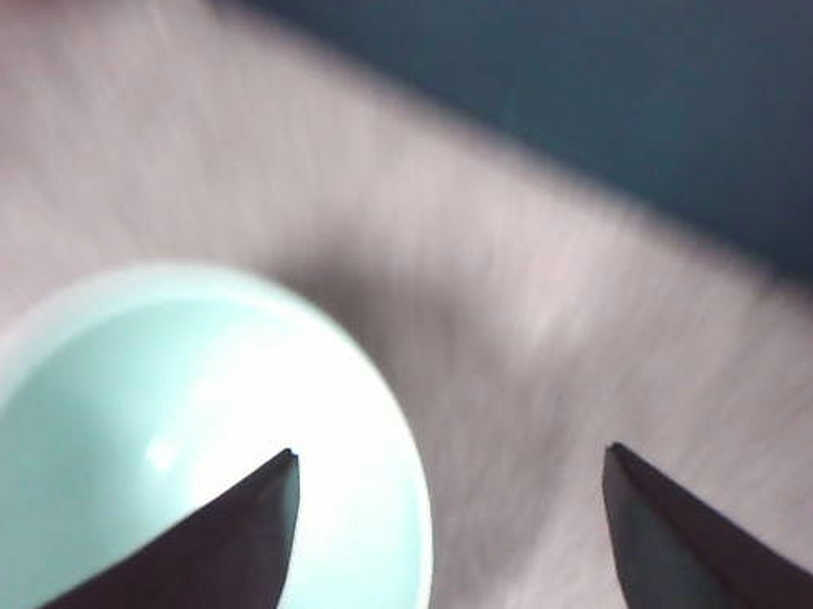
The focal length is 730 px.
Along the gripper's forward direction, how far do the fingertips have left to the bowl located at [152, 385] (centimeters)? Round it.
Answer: Roughly 8 centimeters.
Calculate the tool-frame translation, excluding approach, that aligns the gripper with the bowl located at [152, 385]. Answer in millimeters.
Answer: 85 millimeters to the left, 27 millimeters down.
